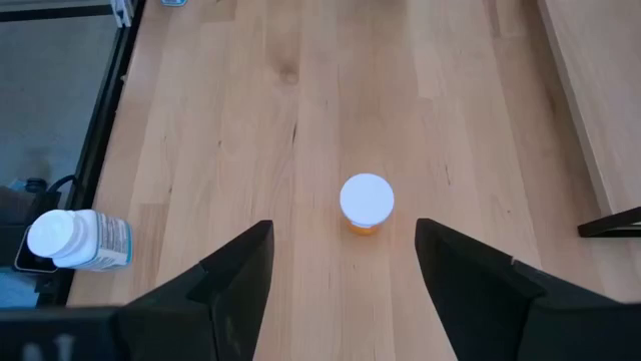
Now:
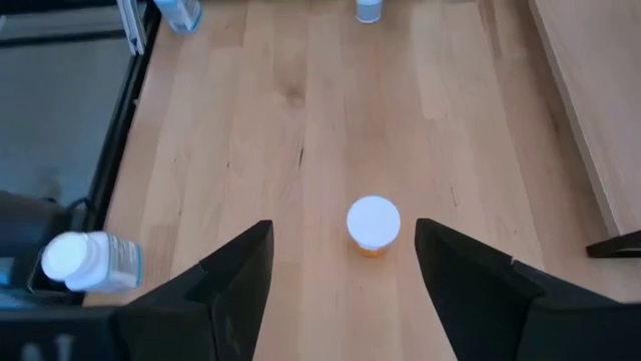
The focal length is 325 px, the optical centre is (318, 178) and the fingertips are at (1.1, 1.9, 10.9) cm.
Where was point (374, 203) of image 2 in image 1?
[367, 180]
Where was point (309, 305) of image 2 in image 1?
[301, 283]
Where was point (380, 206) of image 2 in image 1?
[373, 183]
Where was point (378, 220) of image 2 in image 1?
[372, 197]
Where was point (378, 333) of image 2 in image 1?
[370, 310]
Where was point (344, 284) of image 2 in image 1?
[336, 263]
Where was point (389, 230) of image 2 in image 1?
[382, 207]
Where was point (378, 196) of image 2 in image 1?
[371, 173]
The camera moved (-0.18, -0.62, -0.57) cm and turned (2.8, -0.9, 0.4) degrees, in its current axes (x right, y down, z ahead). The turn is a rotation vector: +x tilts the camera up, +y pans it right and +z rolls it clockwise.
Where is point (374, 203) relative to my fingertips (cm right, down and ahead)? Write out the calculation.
Match in image 1: (367, 180)
Lens distortion: small
Without the rotation = (367, 180) rotated by (-2.8, 0.9, -0.4) degrees = (372, 196)
Disparity in y = 196 − 203 = -7 px, too small to triangulate
Depth by eye ≈ 28.3 cm
Right of the camera = (x − centre x) × depth / focal length = (374 − 318) × 28.3 / 325 = 4.9 cm
Down from the camera = (y − centre y) × depth / focal length = (203 − 178) × 28.3 / 325 = 2.2 cm
From the fingertips = (right, down, depth) − fingertips = (4.9, 2.2, 28.3) − (1.1, 1.9, 10.9) = (3.8, 0.3, 17.4) cm
If I closed now, would that point be between the fingertips? no
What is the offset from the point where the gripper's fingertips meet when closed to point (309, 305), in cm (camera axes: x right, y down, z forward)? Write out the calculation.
Match in image 1: (301, 283)
Lens distortion: small
Without the rotation = (301, 283) rotated by (-2.8, 0.9, -0.4) degrees = (307, 301)
Disparity in y = 301 − 305 = -4 px, too small to triangulate
Depth by eye ≈ 31.8 cm
Right of the camera = (x − centre x) × depth / focal length = (309 − 318) × 31.8 / 325 = -0.9 cm
Down from the camera = (y − centre y) × depth / focal length = (305 − 178) × 31.8 / 325 = 12.4 cm
From the fingertips = (right, down, depth) − fingertips = (-0.9, 12.4, 31.8) − (1.1, 1.9, 10.9) = (-2.0, 10.5, 20.9) cm
If I closed now, would that point be between the fingertips? no
